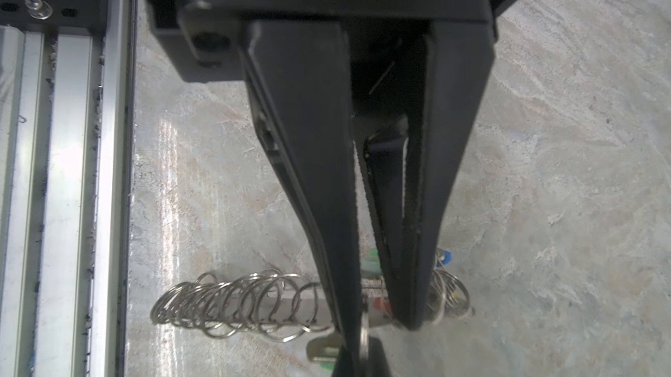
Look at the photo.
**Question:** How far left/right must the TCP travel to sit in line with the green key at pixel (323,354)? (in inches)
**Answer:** Left: 0.5 inches

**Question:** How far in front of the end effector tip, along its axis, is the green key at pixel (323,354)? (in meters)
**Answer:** 0.009 meters

